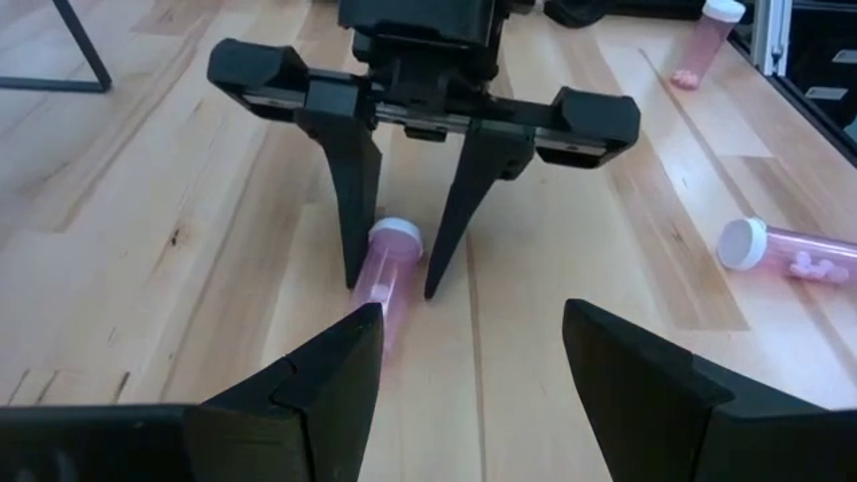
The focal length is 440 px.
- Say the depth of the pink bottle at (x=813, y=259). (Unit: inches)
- 8.6 in.
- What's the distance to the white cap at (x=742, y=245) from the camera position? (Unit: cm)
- 21.8 cm.
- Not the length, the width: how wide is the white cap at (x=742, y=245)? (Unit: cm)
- 2.4 cm.
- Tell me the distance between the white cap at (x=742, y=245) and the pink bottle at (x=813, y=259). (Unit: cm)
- 3.8 cm.
